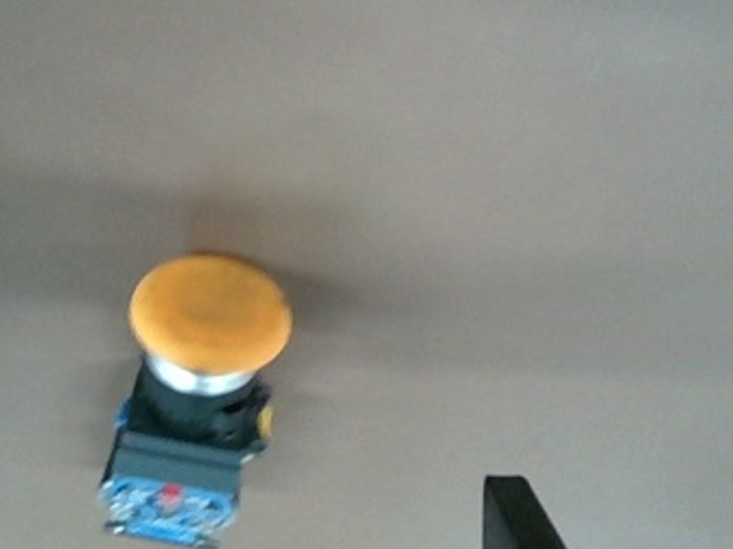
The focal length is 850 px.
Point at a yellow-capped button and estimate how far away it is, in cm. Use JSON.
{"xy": [204, 311], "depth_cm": 20.0}
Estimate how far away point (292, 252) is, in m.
0.220
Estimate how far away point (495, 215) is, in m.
0.213
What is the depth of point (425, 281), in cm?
22.3
